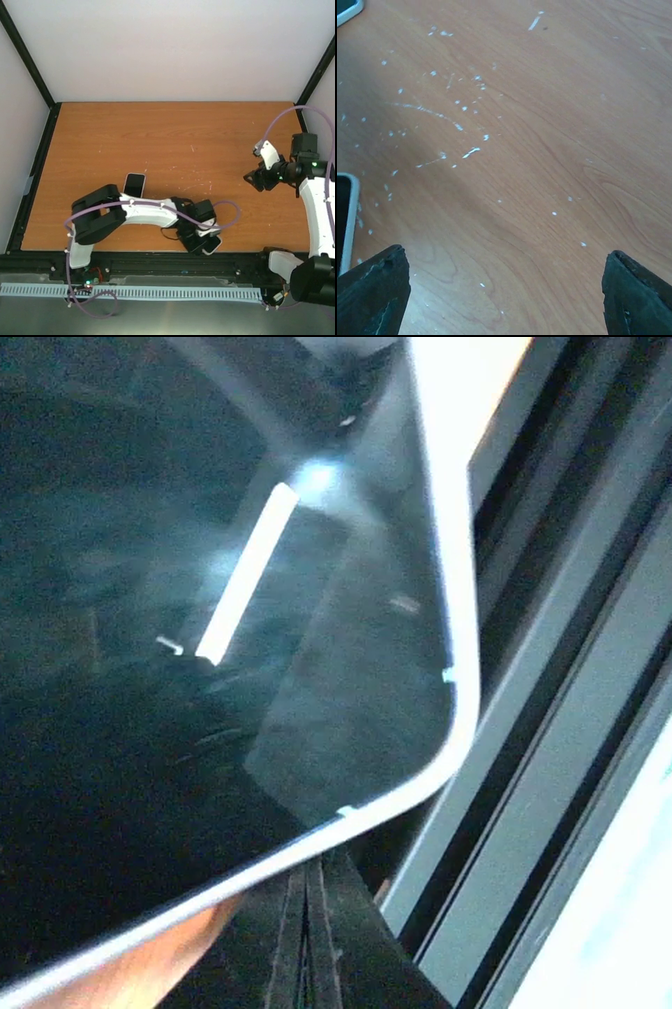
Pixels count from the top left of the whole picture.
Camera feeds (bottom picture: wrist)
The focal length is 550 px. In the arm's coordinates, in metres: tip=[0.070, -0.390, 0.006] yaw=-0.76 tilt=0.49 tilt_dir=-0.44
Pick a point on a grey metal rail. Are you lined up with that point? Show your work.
Grey metal rail: pixel (609, 660)
Where the gripper would land: (304, 875)
Gap right in the picture ~ 0.071 m
Gap up in the picture ~ 0.030 m
Picture right, in the arm's axes = (cos(yaw), sin(yaw)) = (cos(-0.76), sin(-0.76)) = (0.725, -0.689)
Picture up, in the arm's axes = (-sin(yaw), cos(yaw)) = (0.689, 0.725)
Move = gap right * picture right + gap up * picture up = 0.071 * (0.725, -0.689) + 0.030 * (0.689, 0.725) = (0.072, -0.027) m
Target = tip + move = (0.070, -0.390) + (0.072, -0.027) = (0.142, -0.417) m
Distance to move = sqrt(0.072**2 + (-0.027)**2) = 0.077 m
Lined up (within 0.02 m)? 0.077 >= 0.02, so no
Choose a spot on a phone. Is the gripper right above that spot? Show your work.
Phone: pixel (133, 687)
Where the gripper would land: (304, 875)
Gap right in the picture ~ -0.023 m
Gap up in the picture ~ 0.032 m
Picture right, in the arm's axes = (cos(yaw), sin(yaw)) = (cos(-0.76), sin(-0.76)) = (0.725, -0.689)
Picture up, in the arm's axes = (-sin(yaw), cos(yaw)) = (0.689, 0.725)
Move = gap right * picture right + gap up * picture up = -0.023 * (0.725, -0.689) + 0.032 * (0.689, 0.725) = (0.005, 0.039) m
Target = tip + move = (0.070, -0.390) + (0.005, 0.039) = (0.075, -0.351) m
Distance to move = sqrt(0.005**2 + 0.039**2) = 0.039 m
Lined up (within 0.02 m)? 0.039 >= 0.02, so no
